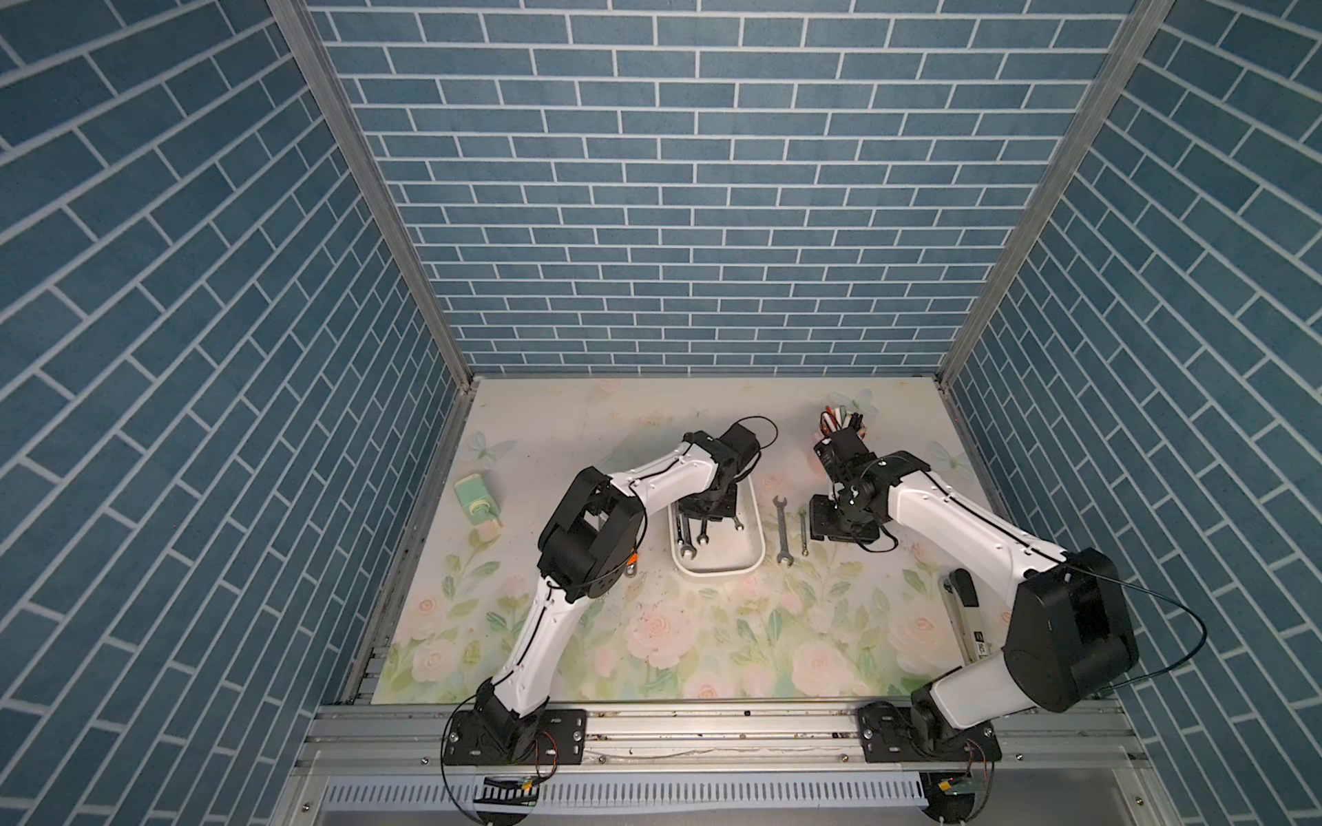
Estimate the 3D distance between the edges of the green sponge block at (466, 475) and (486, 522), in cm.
9.8
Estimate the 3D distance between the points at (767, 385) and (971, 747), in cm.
78.5
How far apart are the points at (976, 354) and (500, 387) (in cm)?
112.5
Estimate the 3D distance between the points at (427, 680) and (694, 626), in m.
0.433
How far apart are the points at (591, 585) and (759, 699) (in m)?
0.410
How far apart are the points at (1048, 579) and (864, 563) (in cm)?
48.8
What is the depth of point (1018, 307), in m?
1.021
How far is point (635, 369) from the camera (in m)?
1.263
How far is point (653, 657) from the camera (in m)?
0.828
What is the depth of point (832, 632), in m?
0.855
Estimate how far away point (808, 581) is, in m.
0.913
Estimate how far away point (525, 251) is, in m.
1.008
